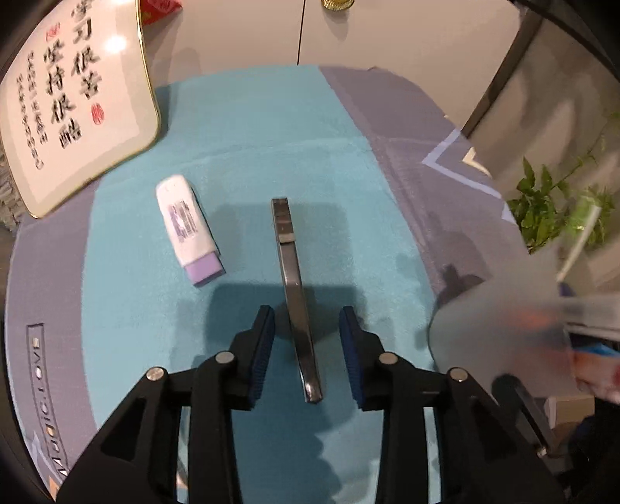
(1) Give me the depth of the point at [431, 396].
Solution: 64 mm
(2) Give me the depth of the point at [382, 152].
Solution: 189 mm
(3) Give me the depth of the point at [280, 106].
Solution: 204 mm
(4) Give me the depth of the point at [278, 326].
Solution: 125 mm
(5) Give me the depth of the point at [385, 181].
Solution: 175 mm
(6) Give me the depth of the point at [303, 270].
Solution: 140 mm
